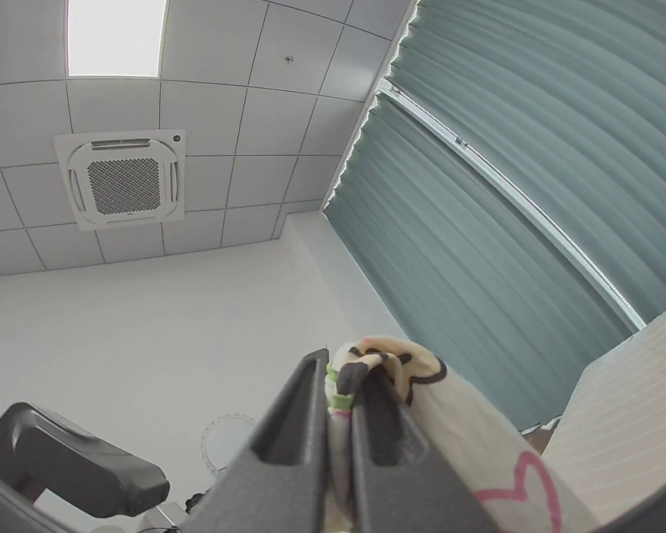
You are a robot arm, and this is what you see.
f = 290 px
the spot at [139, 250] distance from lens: 2.5 m
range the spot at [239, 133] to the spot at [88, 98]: 1.1 m
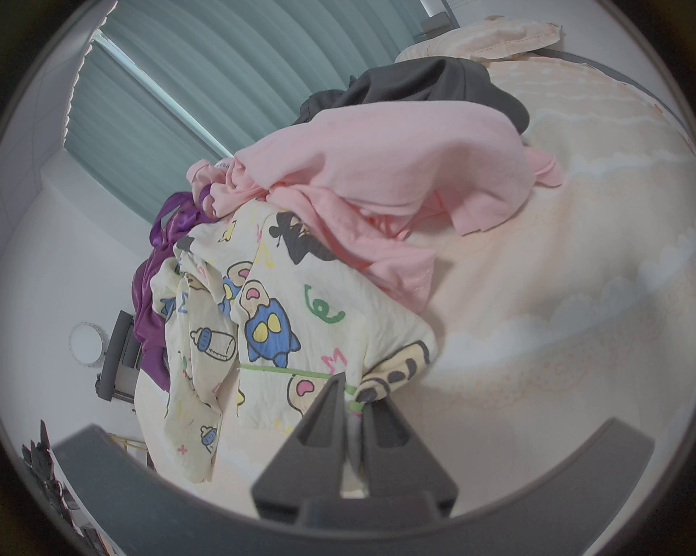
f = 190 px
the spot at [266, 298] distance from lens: 0.1 m
